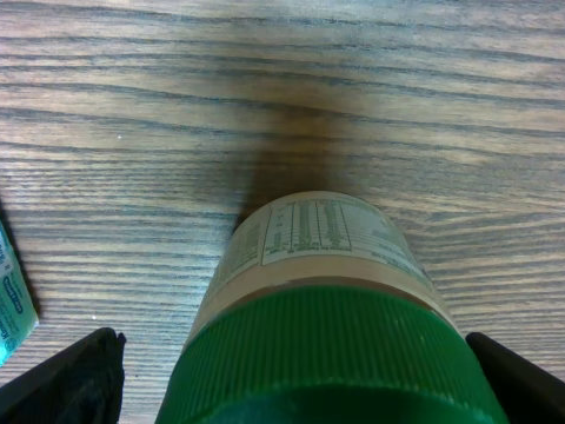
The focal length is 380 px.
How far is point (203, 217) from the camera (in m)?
0.13
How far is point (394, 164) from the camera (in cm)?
12.6
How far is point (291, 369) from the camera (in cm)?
5.9
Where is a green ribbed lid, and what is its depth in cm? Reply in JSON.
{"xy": [339, 349], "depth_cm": 6.1}
